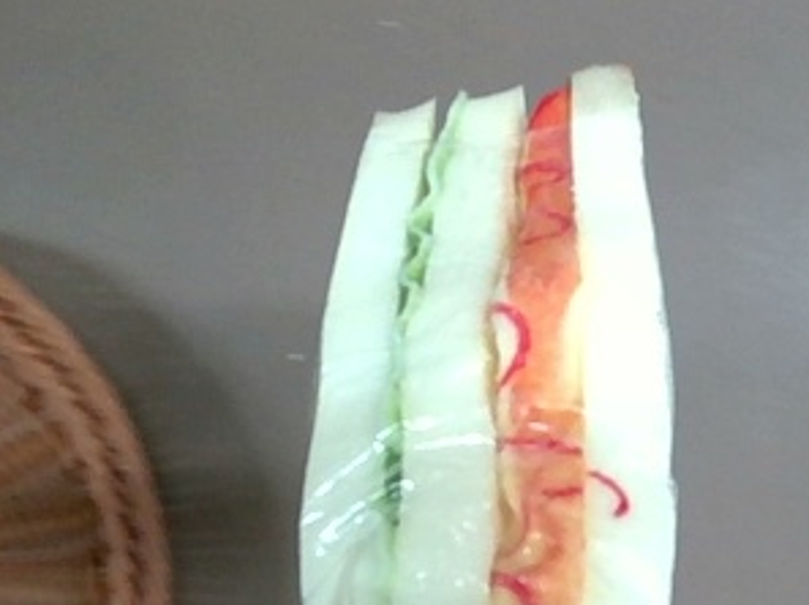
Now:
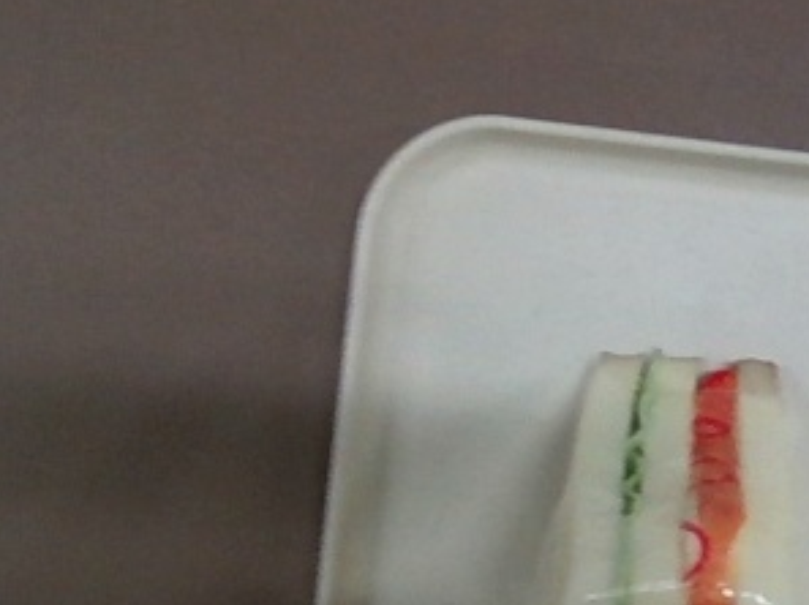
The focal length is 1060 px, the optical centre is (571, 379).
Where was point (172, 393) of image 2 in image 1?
[806, 356]
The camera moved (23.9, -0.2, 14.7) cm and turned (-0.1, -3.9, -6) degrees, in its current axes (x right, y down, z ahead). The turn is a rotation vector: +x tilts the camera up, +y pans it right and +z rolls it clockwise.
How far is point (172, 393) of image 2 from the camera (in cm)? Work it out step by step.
In image 1: (806, 356)
Lens distortion: small
Corrected for the turn = (806, 356) rotated by (0.1, 3.9, 6) degrees = (884, 383)
Parallax in x = 884 - 172 = 712 px
Pixels from centre = 884 - 571 = 313 px
Depth = (focal length * move right - pixels from centre * move ahead) / parallax = (1060 * 23.9 - 313 * 14.7) / 712 = (25334 - 4601.1) / 712 = 20732.9 / 712 = 29.1 cm
